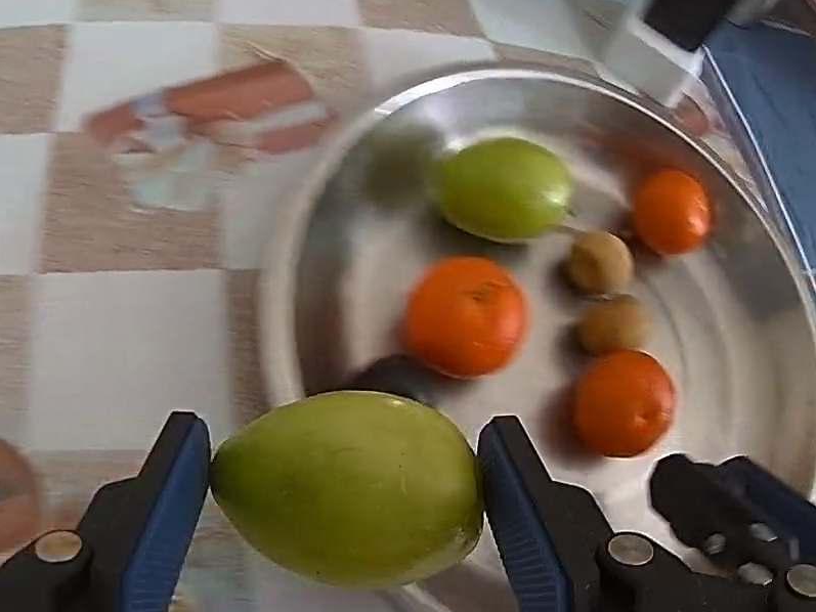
Using screen coordinates where y increases downward, is the dy needed to move a cursor from the orange seen at (x=465, y=308) to the green pear-shaped fruit seen at (x=356, y=488) negative or positive? positive
Which has less clearance from the photo's top edge, the green pear-shaped fruit seen at (x=356, y=488) or the orange seen at (x=465, y=308)? the orange
